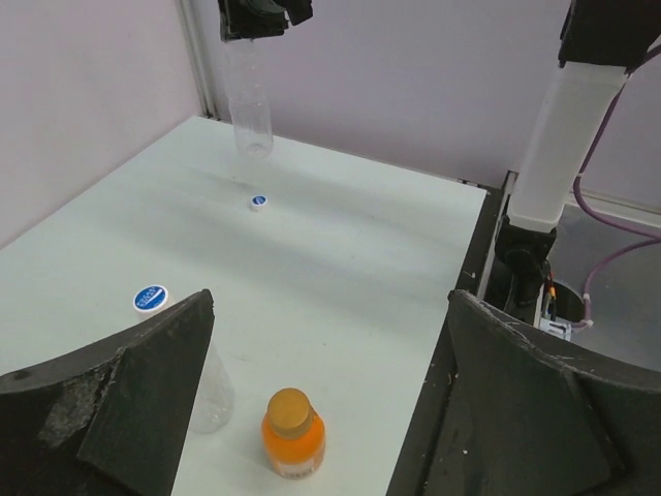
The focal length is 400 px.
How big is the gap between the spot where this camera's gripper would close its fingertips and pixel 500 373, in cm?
6.6

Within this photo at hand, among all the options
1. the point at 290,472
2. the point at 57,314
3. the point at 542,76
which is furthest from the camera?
the point at 542,76

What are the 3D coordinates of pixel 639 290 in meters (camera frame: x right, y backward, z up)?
(0.459, -0.599, -0.060)

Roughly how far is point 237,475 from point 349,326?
0.227 metres

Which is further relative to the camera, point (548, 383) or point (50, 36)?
point (50, 36)

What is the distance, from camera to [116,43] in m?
0.740

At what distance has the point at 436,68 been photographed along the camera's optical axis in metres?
0.732

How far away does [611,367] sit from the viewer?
79 mm

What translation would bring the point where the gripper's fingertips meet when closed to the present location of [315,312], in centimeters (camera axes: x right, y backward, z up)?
(-2.5, -42.5, -7.0)

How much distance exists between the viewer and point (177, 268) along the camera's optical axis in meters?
0.630

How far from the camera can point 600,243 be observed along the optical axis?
667 mm

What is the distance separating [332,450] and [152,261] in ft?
1.315

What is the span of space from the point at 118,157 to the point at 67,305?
36.6 cm

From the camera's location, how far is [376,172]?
0.806 meters

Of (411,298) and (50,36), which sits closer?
(411,298)

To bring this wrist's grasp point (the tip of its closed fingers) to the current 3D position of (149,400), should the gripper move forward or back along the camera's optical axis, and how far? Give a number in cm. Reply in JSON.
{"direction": "back", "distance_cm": 5.2}

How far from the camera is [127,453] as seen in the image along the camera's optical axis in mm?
87

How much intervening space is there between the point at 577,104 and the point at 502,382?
36.5 centimetres

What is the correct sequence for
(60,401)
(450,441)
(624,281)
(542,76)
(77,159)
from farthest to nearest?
(77,159) → (542,76) → (624,281) → (450,441) → (60,401)

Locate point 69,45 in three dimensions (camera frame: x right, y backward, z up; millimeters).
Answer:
(-441, -667, 342)

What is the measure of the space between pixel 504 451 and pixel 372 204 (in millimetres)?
652

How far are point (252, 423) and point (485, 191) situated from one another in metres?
0.580

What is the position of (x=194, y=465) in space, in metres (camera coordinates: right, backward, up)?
(-0.152, -0.436, -0.234)

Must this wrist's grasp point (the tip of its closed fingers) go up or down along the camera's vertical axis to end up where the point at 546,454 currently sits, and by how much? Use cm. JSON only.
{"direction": "down", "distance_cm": 2.3}

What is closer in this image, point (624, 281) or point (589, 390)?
point (589, 390)

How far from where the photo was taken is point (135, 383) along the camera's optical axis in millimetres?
91

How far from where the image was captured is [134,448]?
9.0 cm
